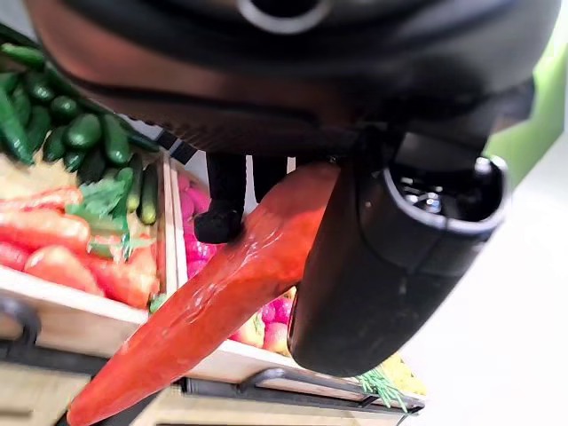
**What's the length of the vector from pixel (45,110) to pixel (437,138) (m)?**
Approx. 0.644 m.

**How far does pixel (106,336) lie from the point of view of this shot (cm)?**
Approx. 26.9 cm.

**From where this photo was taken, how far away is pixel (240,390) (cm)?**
Approx. 40.1 cm.

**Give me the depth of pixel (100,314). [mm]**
Approx. 257 mm.

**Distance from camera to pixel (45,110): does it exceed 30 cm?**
Yes.

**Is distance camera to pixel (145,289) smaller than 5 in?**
No.

